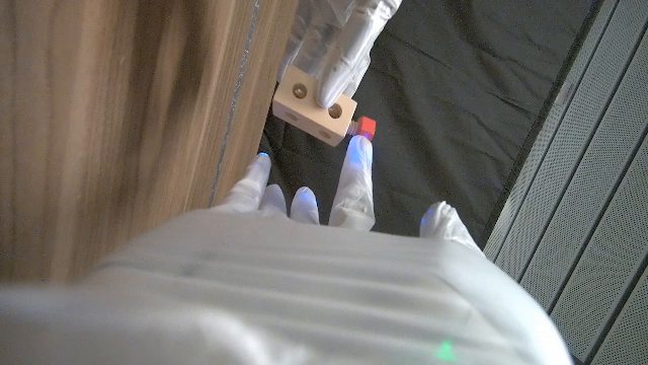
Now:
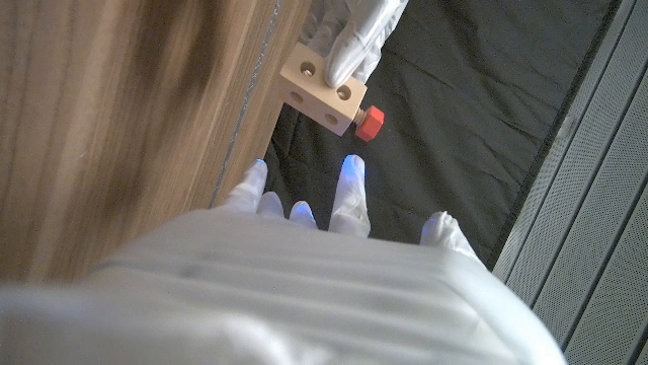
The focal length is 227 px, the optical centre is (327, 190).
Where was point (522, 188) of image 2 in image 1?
[516, 163]
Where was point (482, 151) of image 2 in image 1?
[477, 130]
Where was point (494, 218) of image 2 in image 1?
[488, 195]
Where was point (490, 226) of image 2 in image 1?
[484, 203]
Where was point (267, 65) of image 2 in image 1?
[254, 59]
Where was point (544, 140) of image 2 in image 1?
[538, 114]
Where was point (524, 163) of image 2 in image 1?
[518, 138]
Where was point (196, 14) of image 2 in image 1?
[175, 28]
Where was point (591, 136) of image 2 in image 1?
[587, 103]
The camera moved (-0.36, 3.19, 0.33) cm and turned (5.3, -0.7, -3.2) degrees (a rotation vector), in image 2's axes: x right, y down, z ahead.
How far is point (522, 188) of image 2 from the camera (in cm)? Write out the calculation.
Same point in image 1: (516, 163)
Lens distortion: small
Corrected for the turn = (516, 163) rotated by (-5.3, 0.7, 3.2) degrees = (520, 195)
Parallax in y = 195 − 188 = 7 px, too small to triangulate
Depth by eye ≈ 73.1 cm
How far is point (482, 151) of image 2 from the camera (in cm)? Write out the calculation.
Same point in image 1: (477, 130)
Lens distortion: small
Corrected for the turn = (477, 130) rotated by (-5.3, 0.7, 3.2) degrees = (481, 160)
Parallax in y = 160 − 151 = 9 px, too small to triangulate
Depth by eye ≈ 71.1 cm
